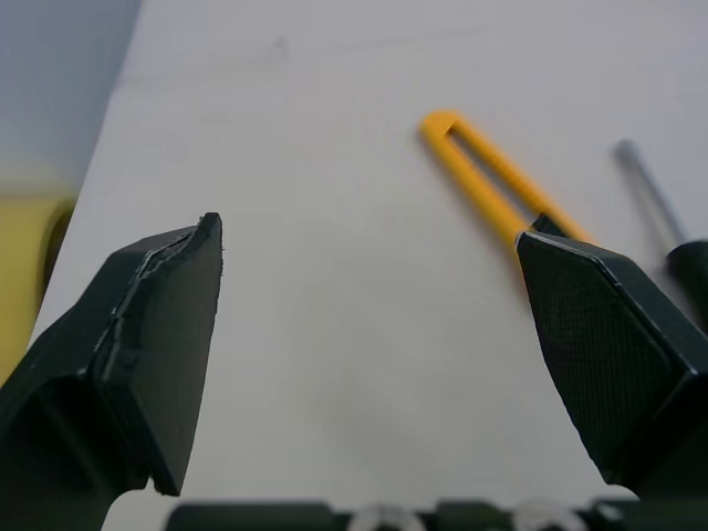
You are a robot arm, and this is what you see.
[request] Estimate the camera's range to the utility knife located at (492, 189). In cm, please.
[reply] Maybe 22.9cm.
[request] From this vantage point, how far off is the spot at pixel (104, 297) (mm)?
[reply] The spot at pixel (104, 297) sits about 62mm away.
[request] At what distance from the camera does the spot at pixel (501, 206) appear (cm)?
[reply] That's 22.0cm.
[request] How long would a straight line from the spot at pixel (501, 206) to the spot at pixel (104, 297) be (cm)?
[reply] approx 19.6cm
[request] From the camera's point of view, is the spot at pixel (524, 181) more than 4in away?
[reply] Yep.
